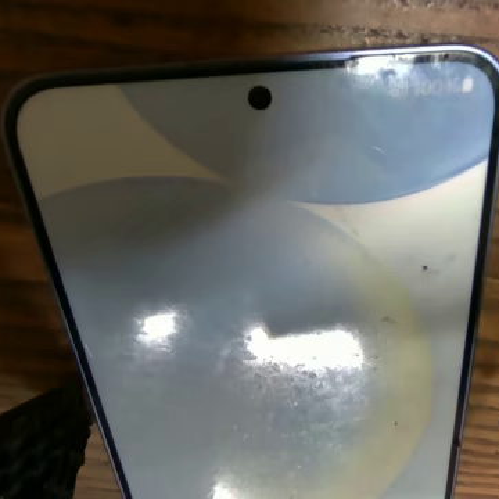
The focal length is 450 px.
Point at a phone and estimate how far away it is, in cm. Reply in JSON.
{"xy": [259, 193], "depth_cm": 7.6}
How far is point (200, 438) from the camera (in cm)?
10.0
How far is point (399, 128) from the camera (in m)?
0.072
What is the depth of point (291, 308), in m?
0.087
